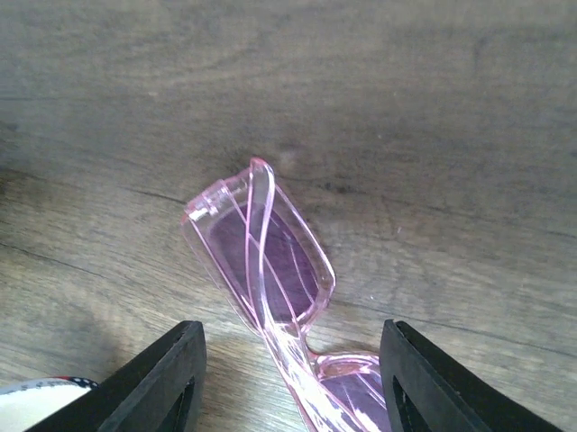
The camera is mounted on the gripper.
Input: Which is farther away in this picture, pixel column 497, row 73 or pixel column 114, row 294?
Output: pixel column 114, row 294
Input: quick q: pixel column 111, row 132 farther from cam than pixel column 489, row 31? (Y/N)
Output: Y
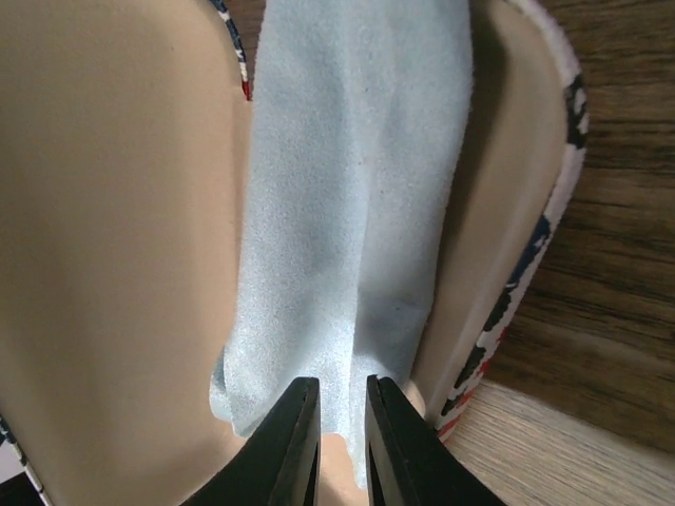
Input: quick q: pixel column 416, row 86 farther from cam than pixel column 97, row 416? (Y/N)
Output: N
